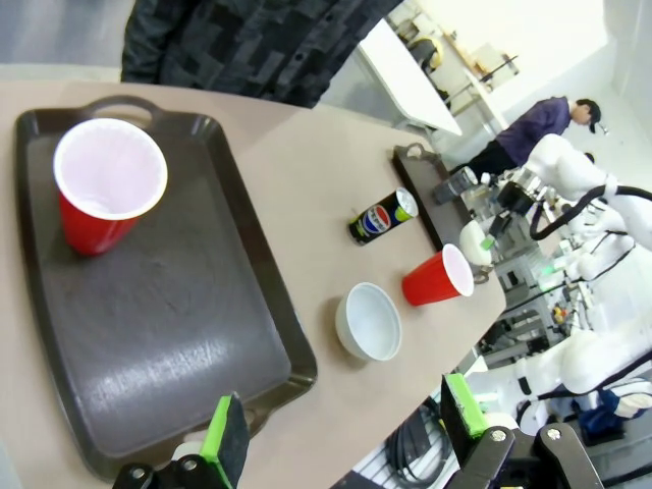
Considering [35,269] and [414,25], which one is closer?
[35,269]

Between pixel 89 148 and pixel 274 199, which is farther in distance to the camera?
pixel 274 199

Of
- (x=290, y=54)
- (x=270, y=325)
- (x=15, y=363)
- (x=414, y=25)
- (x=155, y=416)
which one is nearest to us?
(x=15, y=363)

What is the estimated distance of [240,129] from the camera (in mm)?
561

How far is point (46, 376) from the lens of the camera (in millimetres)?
245

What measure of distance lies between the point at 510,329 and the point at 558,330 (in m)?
0.344

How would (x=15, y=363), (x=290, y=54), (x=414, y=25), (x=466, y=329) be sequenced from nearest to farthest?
(x=15, y=363), (x=290, y=54), (x=466, y=329), (x=414, y=25)

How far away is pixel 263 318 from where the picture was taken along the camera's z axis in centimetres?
44.8

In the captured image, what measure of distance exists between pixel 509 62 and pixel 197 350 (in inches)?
191.35

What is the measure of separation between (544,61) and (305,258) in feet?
15.328

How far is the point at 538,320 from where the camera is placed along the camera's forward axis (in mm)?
2127

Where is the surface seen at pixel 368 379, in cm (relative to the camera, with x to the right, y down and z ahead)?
(8.3, 21.0, 58.3)

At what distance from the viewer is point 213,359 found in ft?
1.241

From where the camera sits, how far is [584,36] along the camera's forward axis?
3.117 m

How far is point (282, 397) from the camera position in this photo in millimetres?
409

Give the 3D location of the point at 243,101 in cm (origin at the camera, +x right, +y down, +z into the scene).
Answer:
(-12.8, -26.0, 59.3)

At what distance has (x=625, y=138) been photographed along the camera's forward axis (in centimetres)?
341.7

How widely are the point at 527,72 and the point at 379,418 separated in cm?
466.6

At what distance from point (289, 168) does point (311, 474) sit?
0.481m

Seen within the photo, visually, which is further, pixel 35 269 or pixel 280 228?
pixel 280 228

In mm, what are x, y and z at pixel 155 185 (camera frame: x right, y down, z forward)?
(-128, -52, 269)

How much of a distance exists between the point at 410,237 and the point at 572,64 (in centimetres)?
436.2

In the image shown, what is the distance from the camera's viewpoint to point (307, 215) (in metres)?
0.618
